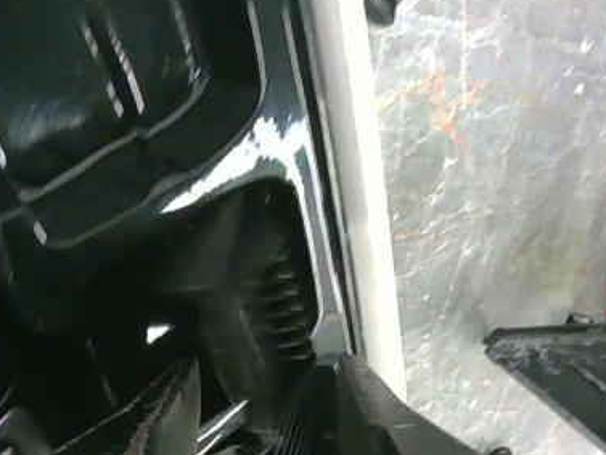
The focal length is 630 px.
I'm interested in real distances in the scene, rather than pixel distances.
### How far do you reckon the spot at (x=556, y=282) is from the spot at (x=389, y=171)? Reply in plain English.
25.0 cm or so.

### Depth of the spot at (x=556, y=282) from the viewer? Reply in plain English.
Roughly 45.3 cm from the viewpoint.

### Tell me the distance from the camera to the spot at (x=262, y=155). Reply in plain English.
Maybe 12.8 cm.

### Of the two, the spot at (x=389, y=171) and the spot at (x=106, y=232), which one is farther back? Reply in plain English.
That would be the spot at (x=389, y=171).

### What's the distance to the spot at (x=569, y=385) from the camera position? Reply in plain English.
Approximately 32.0 cm.

### Estimate depth: the spot at (x=221, y=77). Reply in plain English.
12.6 cm.

### In the actual world, the spot at (x=106, y=232) is how far from the spot at (x=262, y=155)? Reply in plain English.
Roughly 3.5 cm in a straight line.

